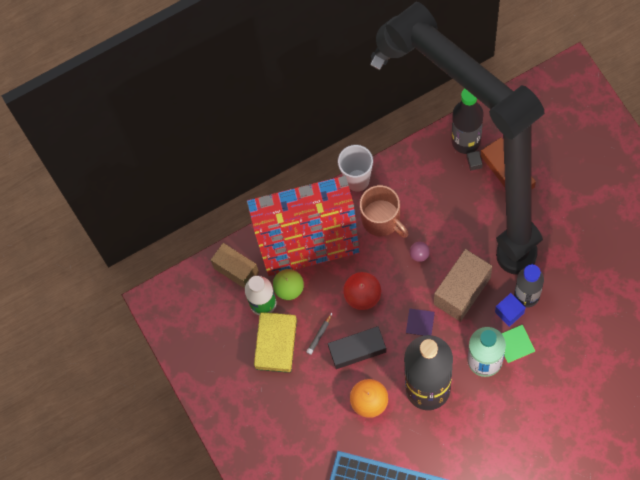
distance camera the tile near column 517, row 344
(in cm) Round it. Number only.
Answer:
306
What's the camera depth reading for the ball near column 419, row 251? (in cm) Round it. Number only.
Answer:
310
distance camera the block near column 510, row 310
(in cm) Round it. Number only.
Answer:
305
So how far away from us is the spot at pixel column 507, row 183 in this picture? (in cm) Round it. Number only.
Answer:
276
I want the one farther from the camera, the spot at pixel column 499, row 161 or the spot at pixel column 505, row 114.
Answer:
spot at pixel column 499, row 161
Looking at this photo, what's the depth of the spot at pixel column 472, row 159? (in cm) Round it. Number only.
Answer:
317
